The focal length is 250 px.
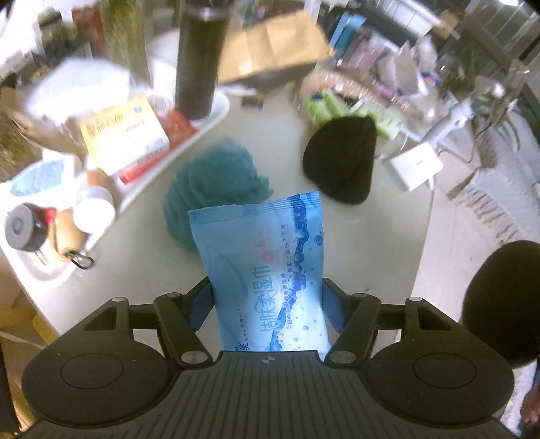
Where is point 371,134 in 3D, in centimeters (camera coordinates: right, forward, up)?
(17.1, 36.9, 14.9)

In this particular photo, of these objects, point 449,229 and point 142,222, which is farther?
point 449,229

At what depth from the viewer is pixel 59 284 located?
23.6cm

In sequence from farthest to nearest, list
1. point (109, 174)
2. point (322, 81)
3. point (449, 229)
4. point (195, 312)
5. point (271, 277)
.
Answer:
point (449, 229), point (322, 81), point (109, 174), point (271, 277), point (195, 312)

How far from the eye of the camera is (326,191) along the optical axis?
398mm

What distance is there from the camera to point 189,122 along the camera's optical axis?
37.1cm

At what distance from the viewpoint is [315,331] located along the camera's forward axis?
0.142m

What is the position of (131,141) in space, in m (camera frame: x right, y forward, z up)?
(-0.187, 0.296, 0.114)

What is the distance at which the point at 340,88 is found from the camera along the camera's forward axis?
512 mm

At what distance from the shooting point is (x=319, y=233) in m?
0.139

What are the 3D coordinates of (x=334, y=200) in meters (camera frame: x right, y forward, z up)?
(0.111, 0.401, 0.041)

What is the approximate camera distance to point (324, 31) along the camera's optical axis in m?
0.536

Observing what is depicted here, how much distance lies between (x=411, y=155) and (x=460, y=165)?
93.4cm

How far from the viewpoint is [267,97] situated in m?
0.448

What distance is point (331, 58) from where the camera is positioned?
0.551 metres

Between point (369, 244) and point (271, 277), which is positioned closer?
point (271, 277)

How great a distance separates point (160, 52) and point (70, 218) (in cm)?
43.2

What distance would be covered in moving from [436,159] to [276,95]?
39.9 cm

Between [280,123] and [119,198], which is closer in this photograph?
[119,198]

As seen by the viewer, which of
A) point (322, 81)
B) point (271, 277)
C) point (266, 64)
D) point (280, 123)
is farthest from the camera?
point (322, 81)

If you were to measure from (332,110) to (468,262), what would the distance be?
4.301 feet

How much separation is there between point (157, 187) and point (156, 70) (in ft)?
0.891

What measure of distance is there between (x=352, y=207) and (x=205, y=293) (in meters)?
0.340
